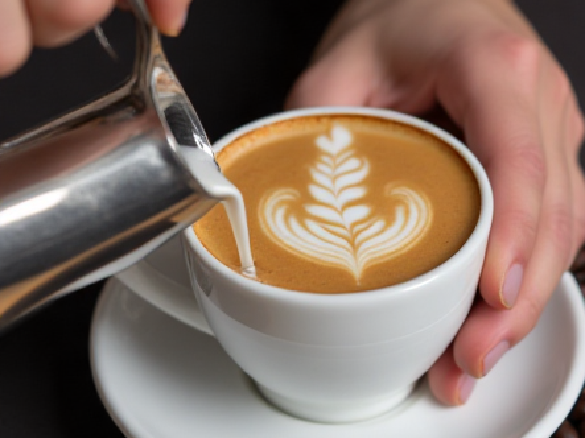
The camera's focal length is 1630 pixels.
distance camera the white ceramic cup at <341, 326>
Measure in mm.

482mm.

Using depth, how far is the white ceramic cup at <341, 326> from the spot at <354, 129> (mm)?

92mm.

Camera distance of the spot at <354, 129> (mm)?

551mm.

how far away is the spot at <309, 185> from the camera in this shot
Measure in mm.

530mm.

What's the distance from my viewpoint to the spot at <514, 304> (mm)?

522mm.

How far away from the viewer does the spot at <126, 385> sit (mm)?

527mm.

